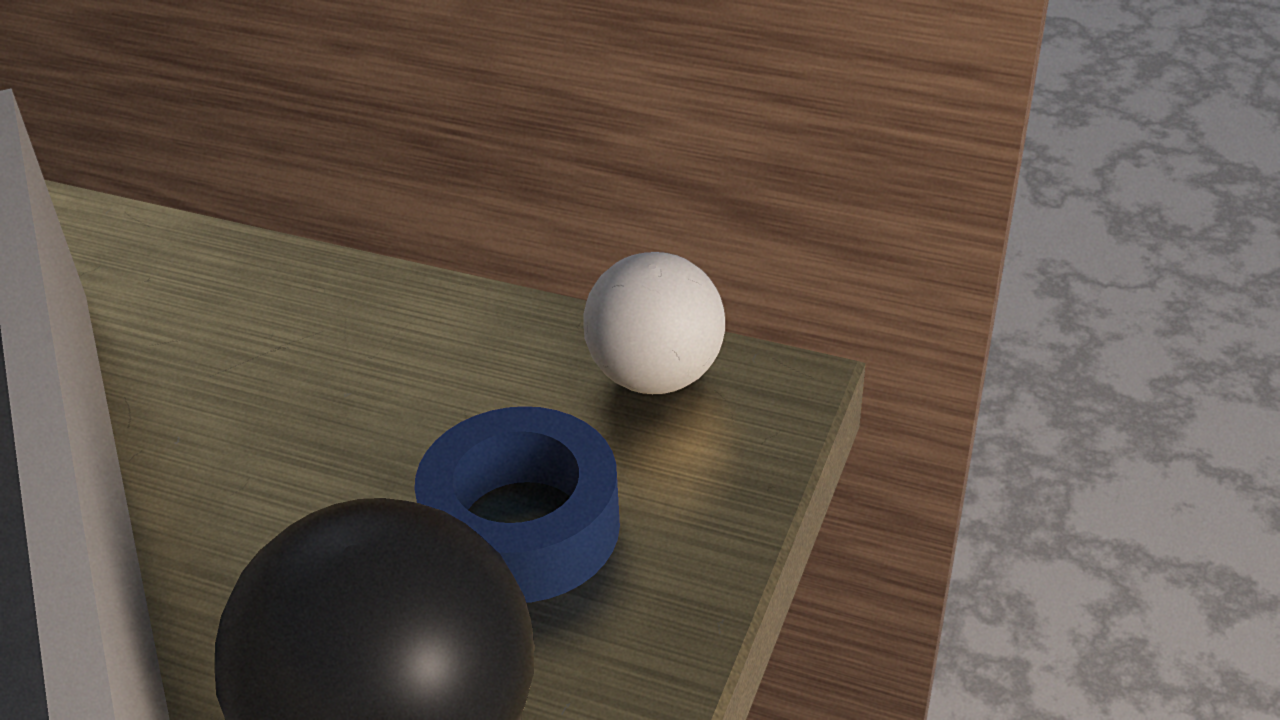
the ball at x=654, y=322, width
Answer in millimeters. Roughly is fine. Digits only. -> 39
